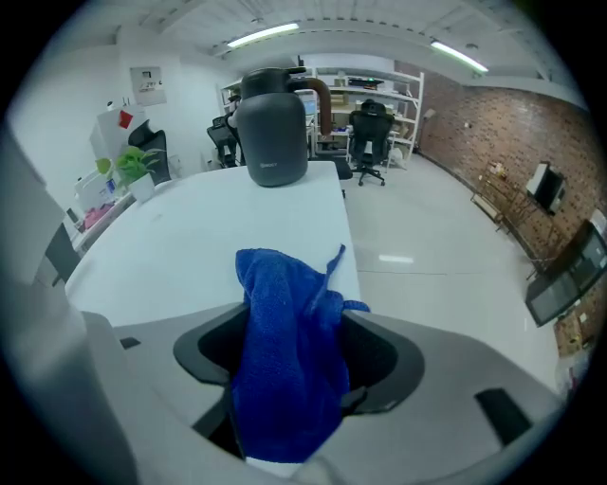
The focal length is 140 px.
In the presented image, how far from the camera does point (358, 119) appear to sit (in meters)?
1.394

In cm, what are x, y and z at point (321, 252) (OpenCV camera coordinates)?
(2.1, 1.6, 15.4)

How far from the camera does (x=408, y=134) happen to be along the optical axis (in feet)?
7.019

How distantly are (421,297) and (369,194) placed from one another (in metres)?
1.400

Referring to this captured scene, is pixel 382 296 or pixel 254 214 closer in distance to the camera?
pixel 254 214

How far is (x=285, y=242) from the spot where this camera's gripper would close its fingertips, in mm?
79

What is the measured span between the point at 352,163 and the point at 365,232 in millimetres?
1712

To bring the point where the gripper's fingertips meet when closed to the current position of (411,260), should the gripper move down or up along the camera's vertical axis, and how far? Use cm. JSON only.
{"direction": "down", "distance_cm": 14.4}

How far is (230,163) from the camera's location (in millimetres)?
2310

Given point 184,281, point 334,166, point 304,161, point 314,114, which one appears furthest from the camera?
point 314,114

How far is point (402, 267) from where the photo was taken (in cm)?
100.7

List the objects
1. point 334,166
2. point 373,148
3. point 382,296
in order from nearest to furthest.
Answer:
point 334,166, point 382,296, point 373,148

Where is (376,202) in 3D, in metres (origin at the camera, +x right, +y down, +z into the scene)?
(0.930, -0.446, 1.640)

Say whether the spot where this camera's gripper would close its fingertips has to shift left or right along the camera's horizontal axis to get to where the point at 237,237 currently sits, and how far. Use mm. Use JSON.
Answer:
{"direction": "left", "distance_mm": 78}

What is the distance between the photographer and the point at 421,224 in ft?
4.325

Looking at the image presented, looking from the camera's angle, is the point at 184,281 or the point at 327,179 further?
the point at 327,179

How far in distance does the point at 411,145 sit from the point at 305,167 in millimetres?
3343

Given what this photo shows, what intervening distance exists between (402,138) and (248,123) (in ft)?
11.261

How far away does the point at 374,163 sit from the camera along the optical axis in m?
1.683

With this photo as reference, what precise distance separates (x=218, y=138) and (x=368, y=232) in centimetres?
271.6

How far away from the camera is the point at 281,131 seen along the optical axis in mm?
208

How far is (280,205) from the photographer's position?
9.09 inches

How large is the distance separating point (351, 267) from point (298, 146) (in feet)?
0.750

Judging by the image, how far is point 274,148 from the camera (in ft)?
0.740

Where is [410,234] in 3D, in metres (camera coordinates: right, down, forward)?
(1.094, -0.035, 1.240)

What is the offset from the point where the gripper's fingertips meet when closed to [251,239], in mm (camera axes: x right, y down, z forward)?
(-56, -51, 70)
